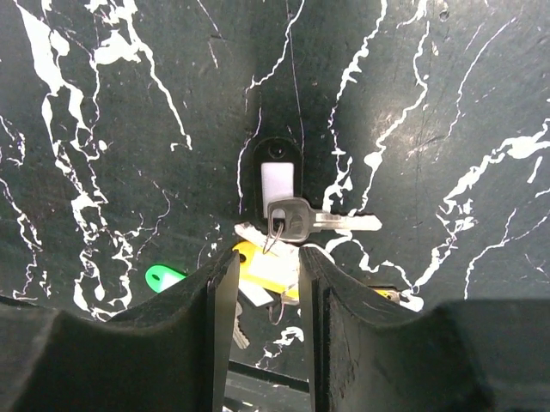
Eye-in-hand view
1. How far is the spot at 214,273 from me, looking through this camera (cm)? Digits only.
11.0
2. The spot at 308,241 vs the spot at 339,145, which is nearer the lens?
spot at 339,145
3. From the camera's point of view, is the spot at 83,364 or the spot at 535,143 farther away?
spot at 535,143
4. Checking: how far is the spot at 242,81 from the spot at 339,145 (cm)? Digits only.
4.6
